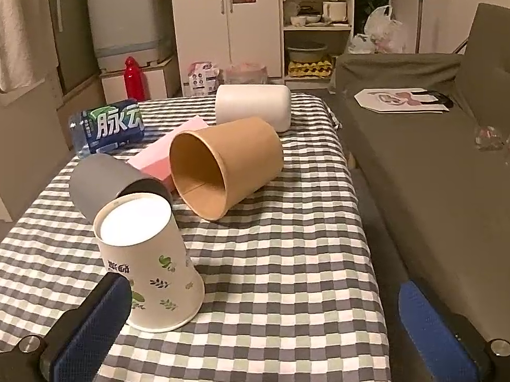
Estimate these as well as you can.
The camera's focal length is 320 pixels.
hey, quick one: if someone slid the brown paper cup seen at (228, 157) over to the white cup seen at (137, 234), would it be getting closer to the camera or farther from it?
=> closer
To end up at the brown paper cup seen at (228, 157), should the white cup seen at (137, 234) be nudged left or right?
=> right
which way would the pink box seen at (152, 159) have to go, left or right, to be in the middle of the frame horizontally?
=> right
